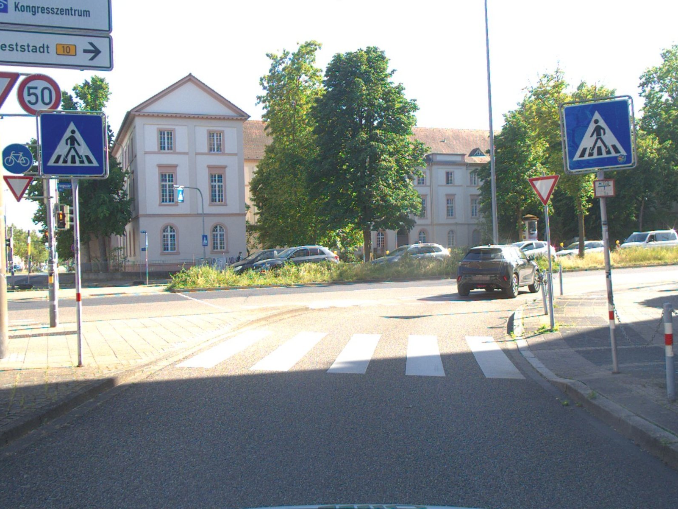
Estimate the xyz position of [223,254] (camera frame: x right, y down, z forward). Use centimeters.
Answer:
(-974, -2, 5747)

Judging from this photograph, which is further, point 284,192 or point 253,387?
point 284,192

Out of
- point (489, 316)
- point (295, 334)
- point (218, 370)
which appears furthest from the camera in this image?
point (489, 316)

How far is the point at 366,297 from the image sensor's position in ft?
70.8

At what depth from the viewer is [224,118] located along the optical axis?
188 ft

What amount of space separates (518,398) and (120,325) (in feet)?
31.0

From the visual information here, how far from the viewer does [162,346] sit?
1079 centimetres

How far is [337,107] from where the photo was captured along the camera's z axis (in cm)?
5122

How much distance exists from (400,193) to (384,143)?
372cm

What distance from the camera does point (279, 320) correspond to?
48.7 ft

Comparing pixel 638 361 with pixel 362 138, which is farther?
pixel 362 138

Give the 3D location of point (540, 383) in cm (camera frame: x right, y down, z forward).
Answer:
(241, 146, 819)

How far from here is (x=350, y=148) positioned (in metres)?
49.8

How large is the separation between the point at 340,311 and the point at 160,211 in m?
41.7

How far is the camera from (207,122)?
57116mm

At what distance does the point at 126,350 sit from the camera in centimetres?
1046

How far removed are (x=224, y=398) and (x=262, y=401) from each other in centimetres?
41

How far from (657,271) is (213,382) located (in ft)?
97.2

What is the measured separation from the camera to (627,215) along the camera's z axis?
2841 inches

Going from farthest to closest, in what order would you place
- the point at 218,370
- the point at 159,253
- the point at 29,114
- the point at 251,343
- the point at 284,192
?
the point at 284,192 > the point at 159,253 > the point at 251,343 > the point at 29,114 > the point at 218,370

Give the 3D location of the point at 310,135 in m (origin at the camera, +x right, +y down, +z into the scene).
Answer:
(-2.34, -9.38, 56.47)

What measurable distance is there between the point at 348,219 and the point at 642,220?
143ft

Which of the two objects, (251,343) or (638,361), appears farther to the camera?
(251,343)
